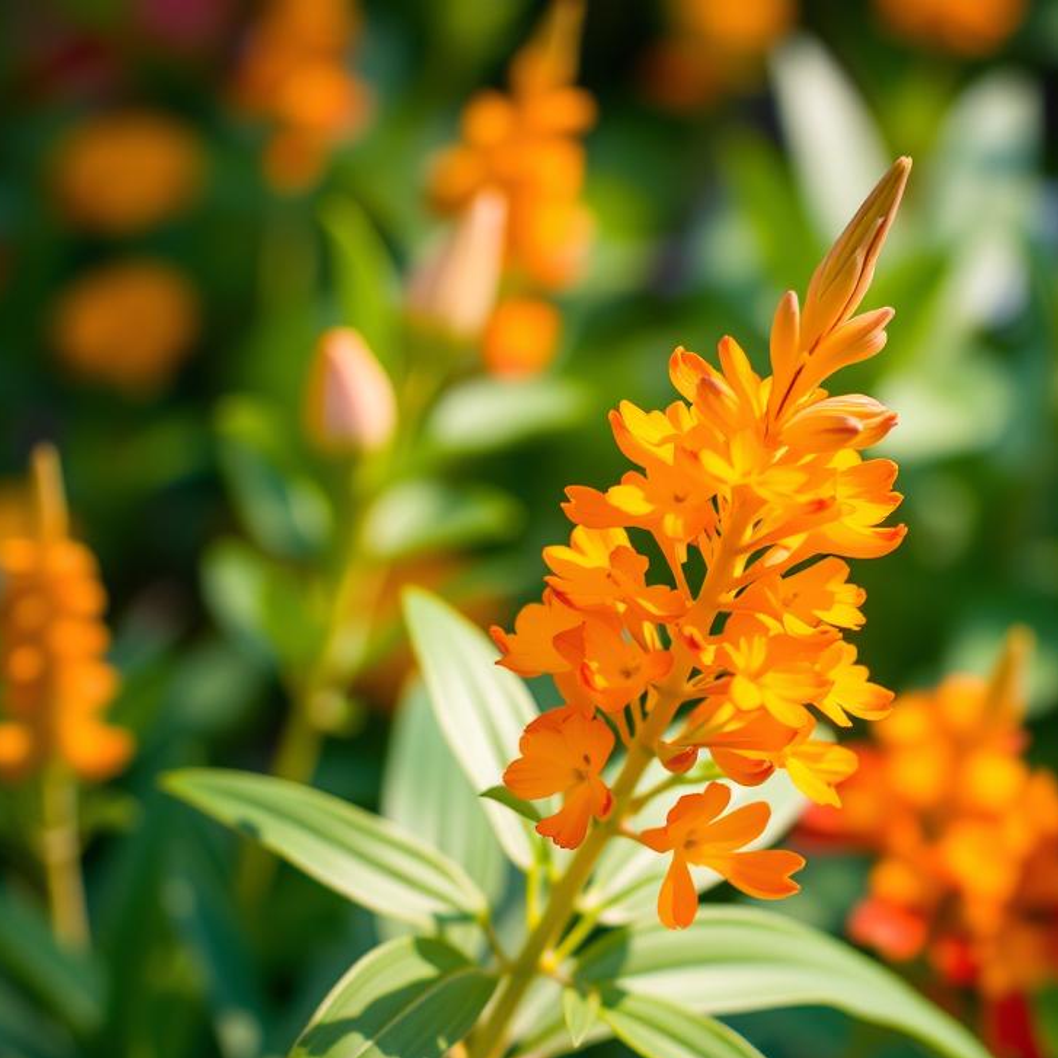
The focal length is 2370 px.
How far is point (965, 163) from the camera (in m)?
0.772
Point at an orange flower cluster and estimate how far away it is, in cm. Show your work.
Position in the image: (722, 588)
Edge pixels: (664, 923), (904, 159)
Apparent size = √((904 - 664)² + (923 - 159)²) = 801 px
Physical size ≈ 12.3 cm
Depth = focal length × physical size / apparent size = 2370 × 12.3 / 801 = 36.4 cm
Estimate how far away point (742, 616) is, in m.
0.365
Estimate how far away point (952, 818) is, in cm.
48.1
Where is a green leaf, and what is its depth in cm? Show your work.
Position in the image: (333, 844)
Edge pixels: (169, 773), (482, 911)
Apparent size = √((482 - 169)² + (911 - 773)²) = 342 px
Physical size ≈ 5.9 cm
Depth = focal length × physical size / apparent size = 2370 × 5.9 / 342 = 40.9 cm
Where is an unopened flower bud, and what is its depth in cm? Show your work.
Position in the image: (462, 272)
Edge pixels: (434, 329), (496, 192)
Apparent size = √((496 - 434)² + (329 - 192)²) = 150 px
Physical size ≈ 3.3 cm
Depth = focal length × physical size / apparent size = 2370 × 3.3 / 150 = 52.1 cm
